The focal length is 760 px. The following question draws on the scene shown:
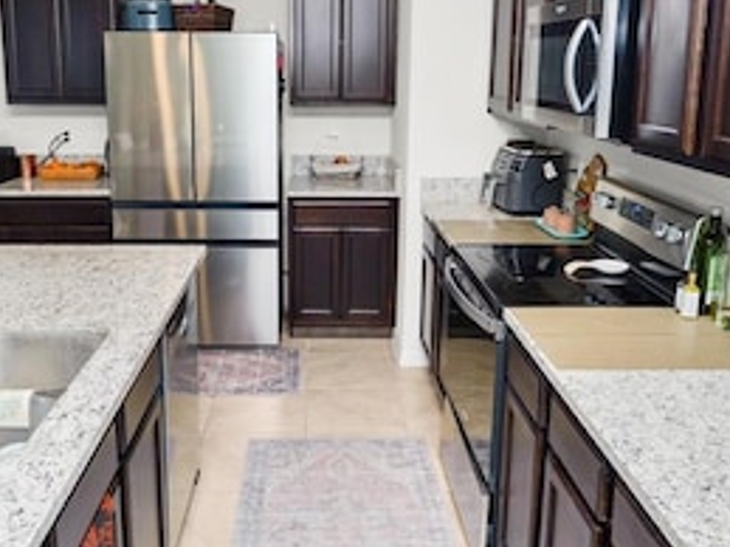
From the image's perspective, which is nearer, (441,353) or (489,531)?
(489,531)

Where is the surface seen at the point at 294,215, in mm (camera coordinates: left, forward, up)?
(396, 4087, 332)

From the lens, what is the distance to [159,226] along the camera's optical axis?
4.01 m

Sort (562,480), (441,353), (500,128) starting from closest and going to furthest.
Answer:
(562,480)
(441,353)
(500,128)

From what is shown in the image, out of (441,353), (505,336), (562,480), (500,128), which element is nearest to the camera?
(562,480)

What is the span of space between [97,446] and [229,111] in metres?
2.65

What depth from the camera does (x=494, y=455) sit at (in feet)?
7.61

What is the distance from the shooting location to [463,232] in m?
3.13

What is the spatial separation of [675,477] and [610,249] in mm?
1573

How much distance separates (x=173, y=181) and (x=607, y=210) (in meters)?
2.20

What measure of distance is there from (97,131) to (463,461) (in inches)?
123

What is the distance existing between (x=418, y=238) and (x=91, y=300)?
204 centimetres

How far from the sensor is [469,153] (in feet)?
12.4

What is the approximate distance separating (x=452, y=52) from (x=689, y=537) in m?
2.85

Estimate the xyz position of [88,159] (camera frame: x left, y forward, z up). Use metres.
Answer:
(1.73, 4.56, 0.73)

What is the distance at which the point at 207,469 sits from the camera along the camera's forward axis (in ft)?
9.90

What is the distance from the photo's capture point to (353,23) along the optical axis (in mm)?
4152

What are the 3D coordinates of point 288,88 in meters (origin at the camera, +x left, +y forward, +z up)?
(0.45, 4.23, 1.07)

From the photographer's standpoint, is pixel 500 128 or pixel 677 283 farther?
pixel 500 128

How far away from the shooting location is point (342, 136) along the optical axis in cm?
461

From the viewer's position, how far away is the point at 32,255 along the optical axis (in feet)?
8.72

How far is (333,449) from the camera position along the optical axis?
3.19m

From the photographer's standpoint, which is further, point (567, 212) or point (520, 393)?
point (567, 212)
